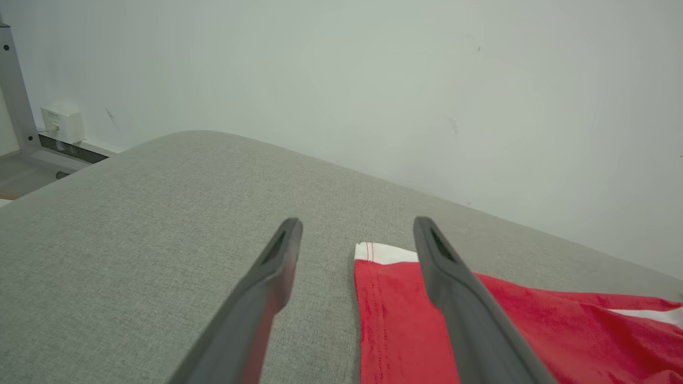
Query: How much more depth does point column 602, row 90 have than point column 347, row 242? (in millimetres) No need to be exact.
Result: 271
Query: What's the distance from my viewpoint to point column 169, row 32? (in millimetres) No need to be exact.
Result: 617
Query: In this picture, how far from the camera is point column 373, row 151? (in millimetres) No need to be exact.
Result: 686
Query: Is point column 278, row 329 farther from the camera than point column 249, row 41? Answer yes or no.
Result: no
